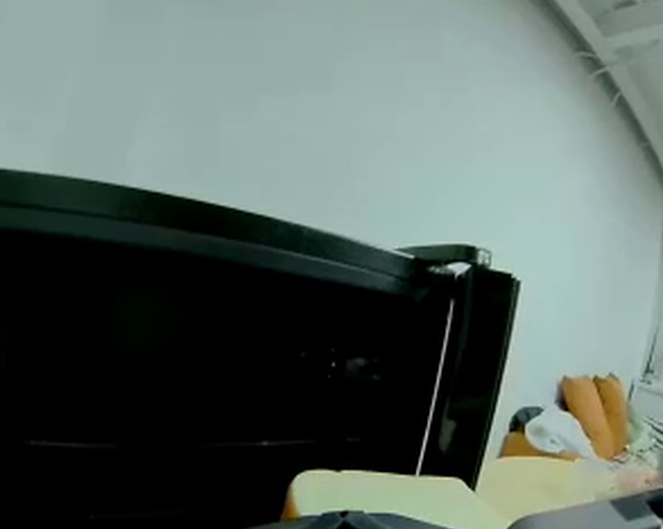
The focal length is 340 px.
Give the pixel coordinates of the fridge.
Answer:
(177, 383)

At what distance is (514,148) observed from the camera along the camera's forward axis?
1.245 m

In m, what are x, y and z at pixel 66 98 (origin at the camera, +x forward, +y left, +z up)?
(0.582, 0.519, 0.360)

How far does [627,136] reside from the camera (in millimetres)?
1948

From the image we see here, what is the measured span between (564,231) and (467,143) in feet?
2.477

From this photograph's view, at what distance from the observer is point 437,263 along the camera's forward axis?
0.898 feet

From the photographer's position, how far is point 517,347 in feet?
4.242

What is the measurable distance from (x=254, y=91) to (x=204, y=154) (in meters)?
0.197

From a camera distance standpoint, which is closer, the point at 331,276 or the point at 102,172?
the point at 331,276

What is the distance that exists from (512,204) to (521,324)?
490 mm

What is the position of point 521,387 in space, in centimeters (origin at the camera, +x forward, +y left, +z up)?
(133.6, -86.0, -52.1)

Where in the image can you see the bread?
(390, 496)

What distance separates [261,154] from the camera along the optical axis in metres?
0.789

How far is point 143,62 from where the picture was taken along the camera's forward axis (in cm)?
66.1

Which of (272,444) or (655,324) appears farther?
(655,324)

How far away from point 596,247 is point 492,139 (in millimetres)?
1049

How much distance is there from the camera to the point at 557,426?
1217 mm

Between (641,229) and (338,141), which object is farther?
(641,229)

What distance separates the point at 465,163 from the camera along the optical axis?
1107 millimetres
